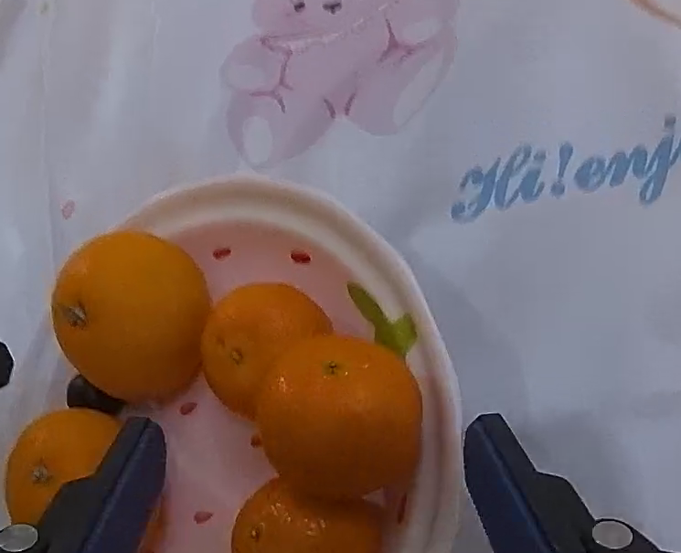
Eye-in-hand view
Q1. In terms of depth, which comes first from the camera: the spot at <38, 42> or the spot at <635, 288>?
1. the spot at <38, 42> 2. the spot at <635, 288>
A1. 2

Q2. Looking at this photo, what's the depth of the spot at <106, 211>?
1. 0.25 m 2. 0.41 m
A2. 1

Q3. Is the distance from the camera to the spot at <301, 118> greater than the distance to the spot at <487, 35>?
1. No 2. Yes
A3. 2

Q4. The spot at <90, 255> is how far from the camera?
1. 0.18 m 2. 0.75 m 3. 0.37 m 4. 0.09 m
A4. 1

